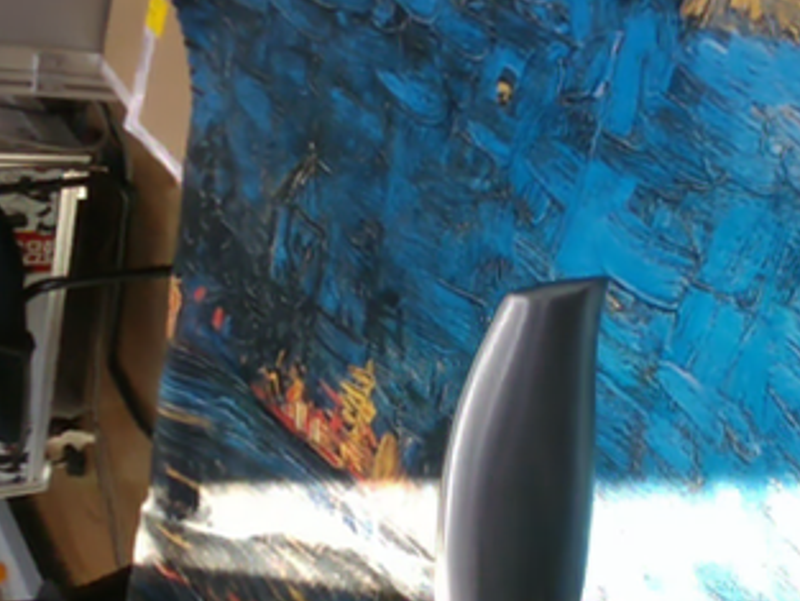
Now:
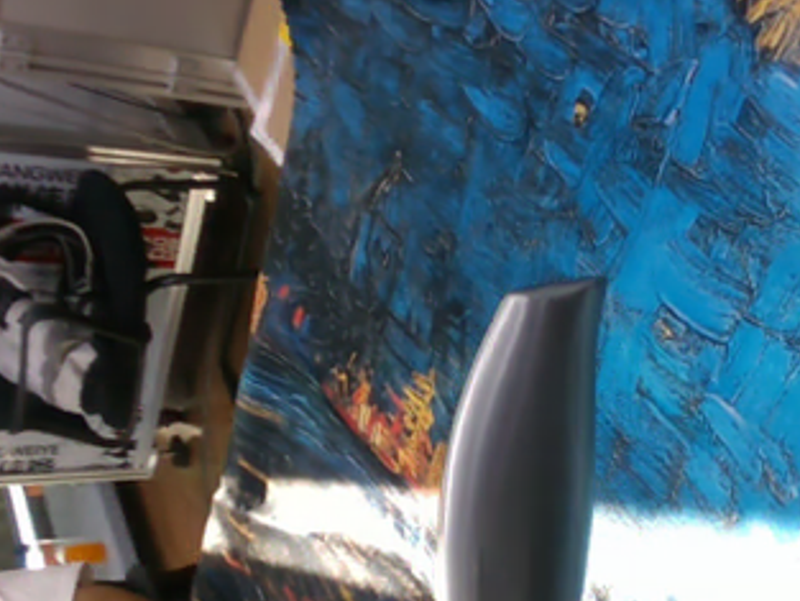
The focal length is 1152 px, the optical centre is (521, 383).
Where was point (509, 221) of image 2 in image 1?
[438, 205]
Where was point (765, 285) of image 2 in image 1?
[711, 249]
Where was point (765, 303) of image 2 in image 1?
[712, 267]
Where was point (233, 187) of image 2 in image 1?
[105, 183]
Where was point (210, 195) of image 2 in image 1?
[82, 193]
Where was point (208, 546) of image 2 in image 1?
[139, 558]
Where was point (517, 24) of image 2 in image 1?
[428, 6]
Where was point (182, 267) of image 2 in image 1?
[59, 270]
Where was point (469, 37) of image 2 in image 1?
[377, 21]
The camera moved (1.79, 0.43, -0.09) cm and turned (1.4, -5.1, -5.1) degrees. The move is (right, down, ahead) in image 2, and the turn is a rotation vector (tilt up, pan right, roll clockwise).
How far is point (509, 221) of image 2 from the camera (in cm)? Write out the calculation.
Same point in image 1: (438, 205)
Lens distortion: small
Without the rotation = (438, 205) rotated by (-1.4, 5.1, 5.1) degrees = (555, 232)
Parallax in x = 555 - 509 = 46 px
Pixels from centre = 555 - 521 = 34 px
Depth = (focal length * move right - pixels from centre * move ahead) / parallax = (1152 * 1.79 - 34 * (-0.09)) / 46 = (2062.08 - (-3.06)) / 46 = 2065.14 / 46 = 44.9 cm
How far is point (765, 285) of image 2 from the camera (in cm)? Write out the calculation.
Same point in image 1: (711, 249)
Lens distortion: small
Without the rotation = (711, 249) rotated by (-1.4, 5.1, 5.1) degrees = (828, 297)
Parallax in x = 828 - 765 = 63 px
Pixels from centre = 828 - 521 = 307 px
Depth = (focal length * move right - pixels from centre * move ahead) / parallax = (1152 * 1.79 - 307 * (-0.09)) / 63 = (2062.08 - (-27.63)) / 63 = 2089.71 / 63 = 33.2 cm
